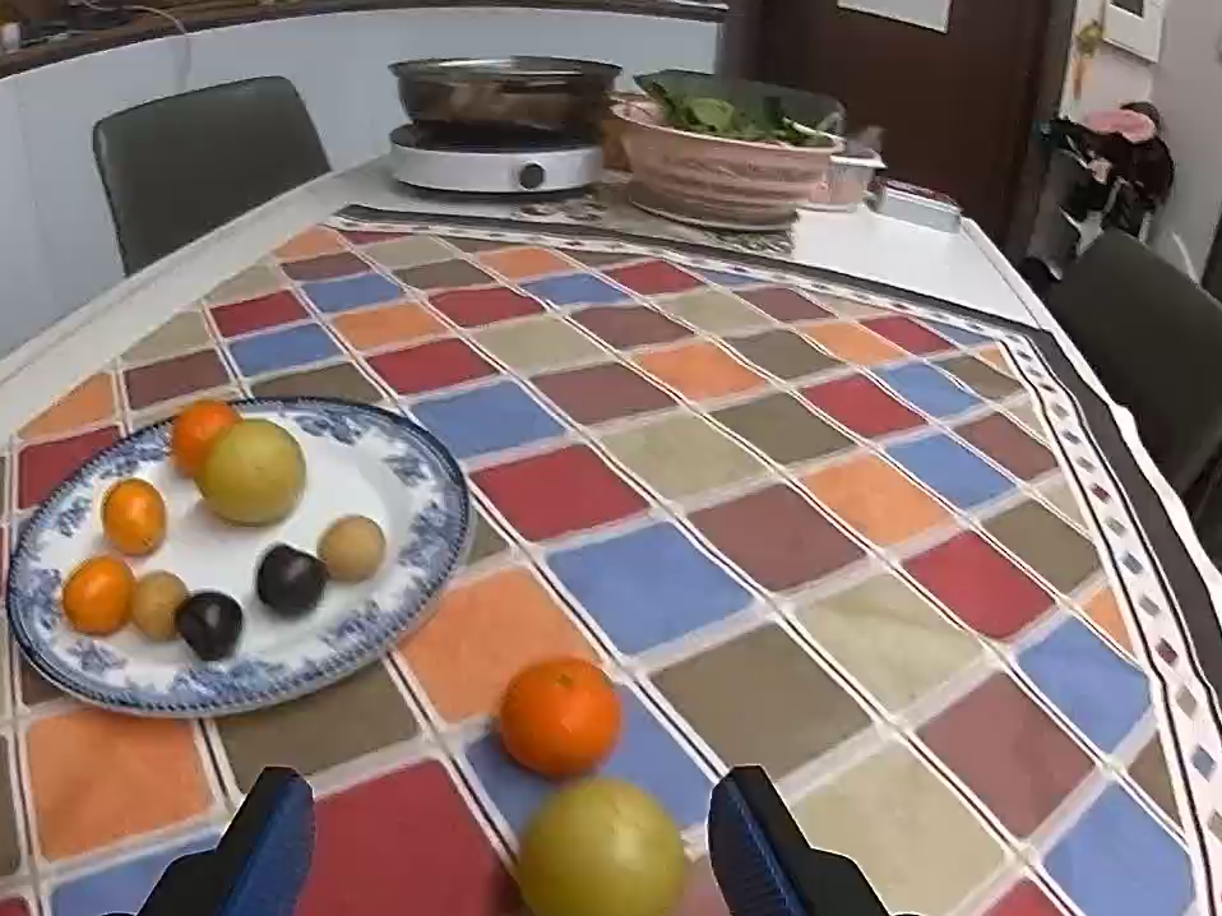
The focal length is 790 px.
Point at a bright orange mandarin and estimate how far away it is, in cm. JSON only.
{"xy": [559, 716], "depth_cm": 24.4}
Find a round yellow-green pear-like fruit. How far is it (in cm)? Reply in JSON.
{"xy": [603, 879], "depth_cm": 19.3}
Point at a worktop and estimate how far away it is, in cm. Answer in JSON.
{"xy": [884, 254], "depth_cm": 73.5}
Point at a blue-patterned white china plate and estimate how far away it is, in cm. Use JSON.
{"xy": [425, 484], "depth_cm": 36.4}
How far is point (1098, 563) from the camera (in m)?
0.351
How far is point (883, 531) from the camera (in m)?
0.363
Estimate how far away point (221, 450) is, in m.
0.329
